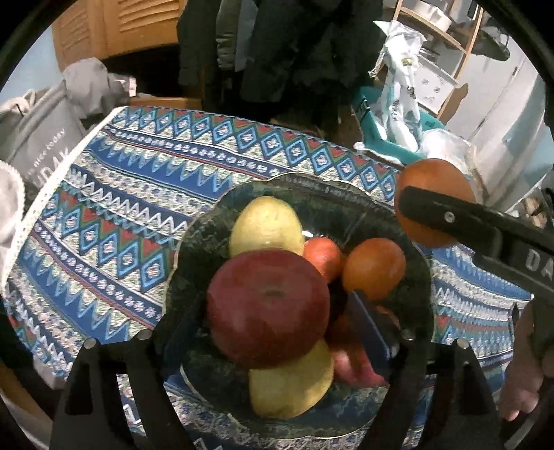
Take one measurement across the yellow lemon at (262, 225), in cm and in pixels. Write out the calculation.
Real size ≈ 5.5 cm
Endpoints: (233, 226), (301, 225)
Apparent size = √((301 - 233)² + (226 - 225)²) = 68 px
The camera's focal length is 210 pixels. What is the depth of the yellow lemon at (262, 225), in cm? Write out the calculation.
Depth = focal length × real size / apparent size = 210 × 5.5 / 68 = 17.0 cm
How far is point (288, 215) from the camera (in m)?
0.167
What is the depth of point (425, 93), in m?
0.456
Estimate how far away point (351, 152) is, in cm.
28.2
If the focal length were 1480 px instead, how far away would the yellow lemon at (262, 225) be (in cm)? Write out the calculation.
Depth = focal length × real size / apparent size = 1480 × 5.5 / 68 = 119.7 cm
